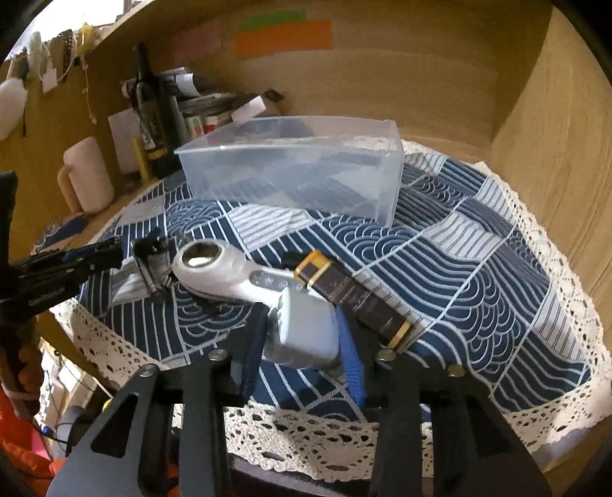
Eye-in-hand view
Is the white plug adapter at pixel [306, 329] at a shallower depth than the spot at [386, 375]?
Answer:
No.
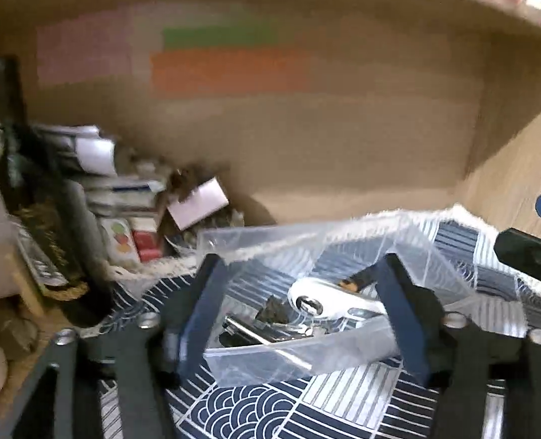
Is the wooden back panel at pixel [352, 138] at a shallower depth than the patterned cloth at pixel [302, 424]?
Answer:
No.
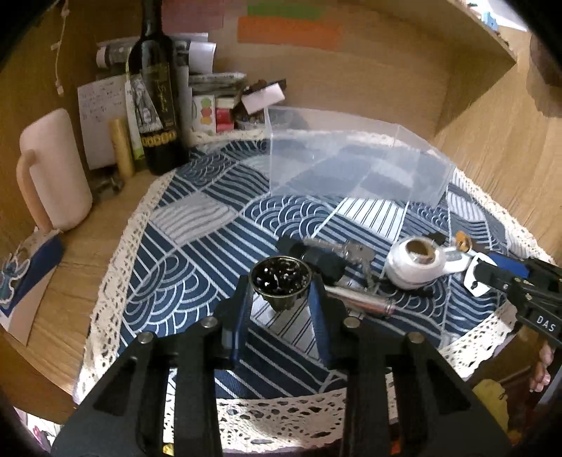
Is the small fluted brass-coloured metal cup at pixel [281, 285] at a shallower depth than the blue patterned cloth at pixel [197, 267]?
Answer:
Yes.
